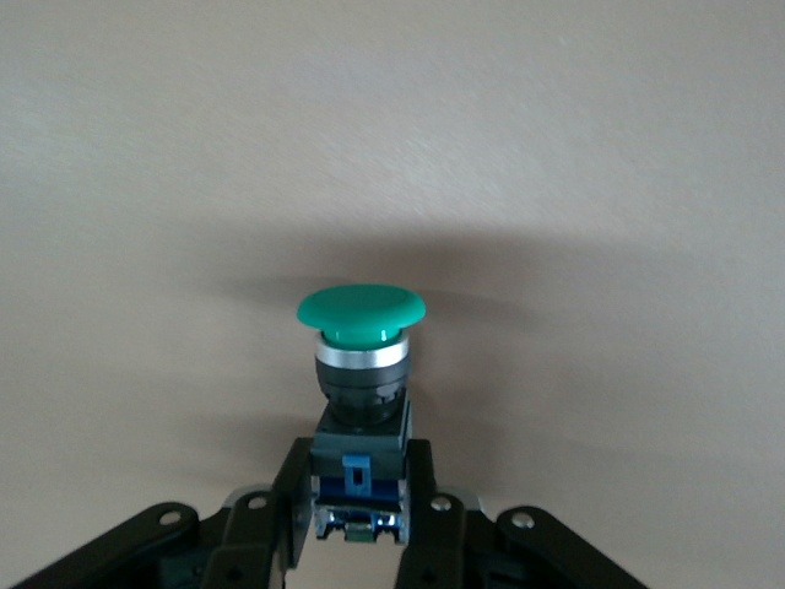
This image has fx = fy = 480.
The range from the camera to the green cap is 5 inches.
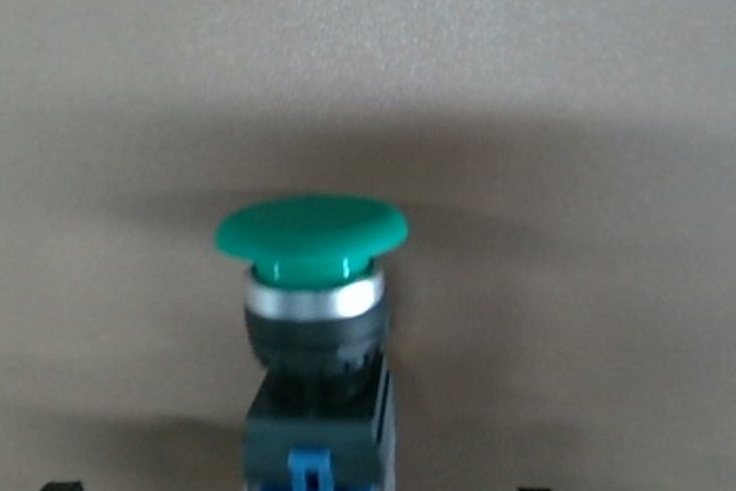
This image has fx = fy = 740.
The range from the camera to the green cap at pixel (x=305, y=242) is 5 inches.
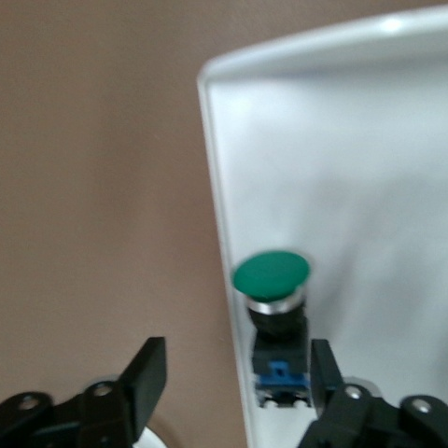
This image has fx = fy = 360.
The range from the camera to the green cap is 9 inches.
